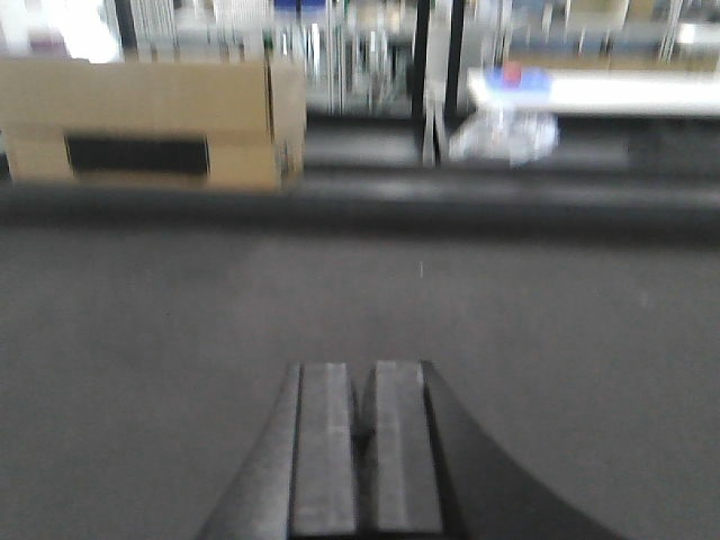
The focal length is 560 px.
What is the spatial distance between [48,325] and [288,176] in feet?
1.47

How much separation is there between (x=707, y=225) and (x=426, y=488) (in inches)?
40.34

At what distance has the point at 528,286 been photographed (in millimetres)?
866

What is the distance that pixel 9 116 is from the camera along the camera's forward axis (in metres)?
0.93

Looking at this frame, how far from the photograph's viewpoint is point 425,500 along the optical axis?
78 millimetres

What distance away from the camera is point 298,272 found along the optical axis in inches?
36.67

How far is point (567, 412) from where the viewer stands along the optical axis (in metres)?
0.62

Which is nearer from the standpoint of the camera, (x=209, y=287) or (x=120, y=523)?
(x=120, y=523)

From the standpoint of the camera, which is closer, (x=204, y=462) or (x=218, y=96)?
(x=204, y=462)

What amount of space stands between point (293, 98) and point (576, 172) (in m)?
0.54

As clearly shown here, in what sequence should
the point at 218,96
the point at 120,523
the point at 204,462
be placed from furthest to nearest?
1. the point at 218,96
2. the point at 204,462
3. the point at 120,523

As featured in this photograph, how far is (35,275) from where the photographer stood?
965 mm

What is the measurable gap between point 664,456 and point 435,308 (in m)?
0.34

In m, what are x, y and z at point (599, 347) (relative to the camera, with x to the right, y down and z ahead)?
(0.312, 0.123, 0.725)

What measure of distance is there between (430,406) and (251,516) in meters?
0.04

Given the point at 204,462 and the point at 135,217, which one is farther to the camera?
the point at 135,217

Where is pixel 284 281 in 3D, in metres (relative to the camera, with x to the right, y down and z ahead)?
(-0.122, 0.048, 0.904)

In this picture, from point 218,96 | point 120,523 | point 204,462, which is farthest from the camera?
point 218,96

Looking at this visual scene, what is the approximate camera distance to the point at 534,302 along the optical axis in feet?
2.70

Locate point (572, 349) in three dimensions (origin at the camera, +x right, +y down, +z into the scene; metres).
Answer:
(0.276, 0.126, 0.720)

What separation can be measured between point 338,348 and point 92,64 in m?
0.61

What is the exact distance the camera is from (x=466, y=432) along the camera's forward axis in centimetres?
9.1

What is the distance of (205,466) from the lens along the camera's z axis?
0.56m
